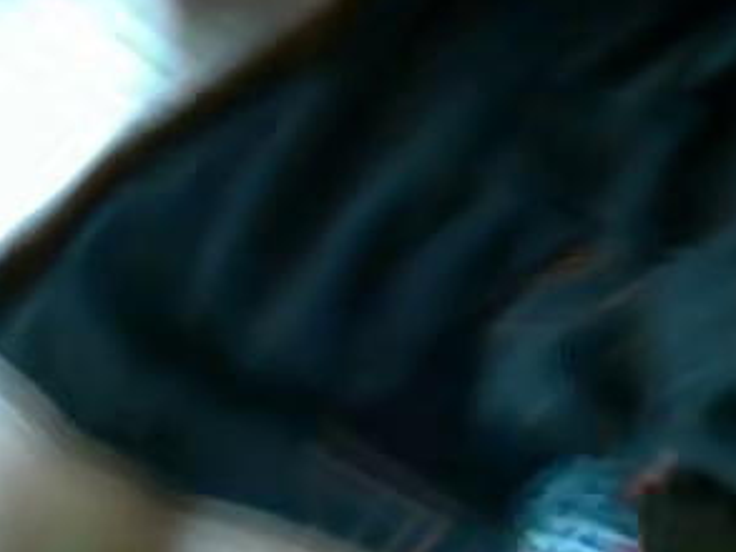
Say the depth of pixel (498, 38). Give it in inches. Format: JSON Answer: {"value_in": 6.5}
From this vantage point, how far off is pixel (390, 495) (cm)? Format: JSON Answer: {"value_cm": 23.2}
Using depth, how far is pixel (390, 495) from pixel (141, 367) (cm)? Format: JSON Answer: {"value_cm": 7.9}
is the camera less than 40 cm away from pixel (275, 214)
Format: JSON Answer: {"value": true}
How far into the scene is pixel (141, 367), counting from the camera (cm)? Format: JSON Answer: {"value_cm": 20.1}
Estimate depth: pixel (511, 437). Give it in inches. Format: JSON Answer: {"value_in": 8.8}
